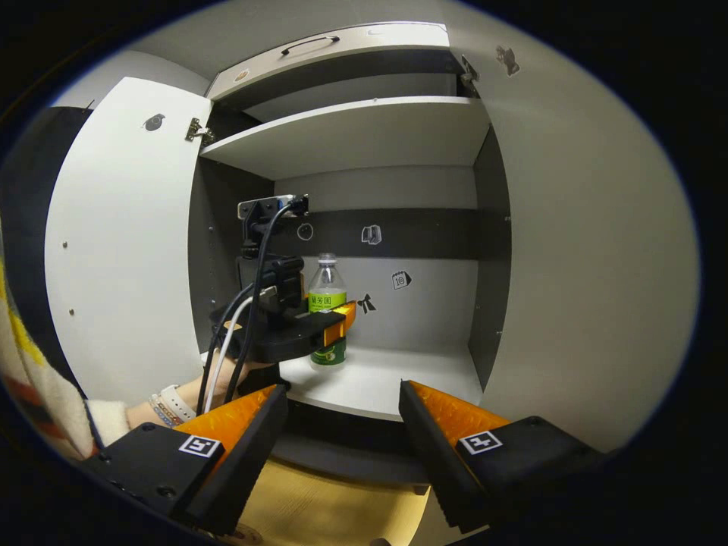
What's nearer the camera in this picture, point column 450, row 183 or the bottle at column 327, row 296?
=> The nearer one is the bottle at column 327, row 296.
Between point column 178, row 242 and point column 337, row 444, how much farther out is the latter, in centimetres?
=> I'd say 8.2 cm.
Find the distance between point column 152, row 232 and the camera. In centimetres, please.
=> The camera is 25.7 cm from point column 152, row 232.
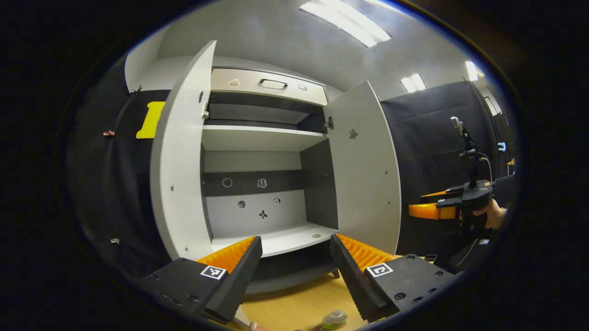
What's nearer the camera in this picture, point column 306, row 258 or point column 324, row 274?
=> The nearer one is point column 324, row 274.
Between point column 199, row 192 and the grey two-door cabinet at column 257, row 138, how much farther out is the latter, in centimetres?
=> I'd say 21.2 cm.
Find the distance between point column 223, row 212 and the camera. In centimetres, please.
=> The camera is 58.0 cm from point column 223, row 212.
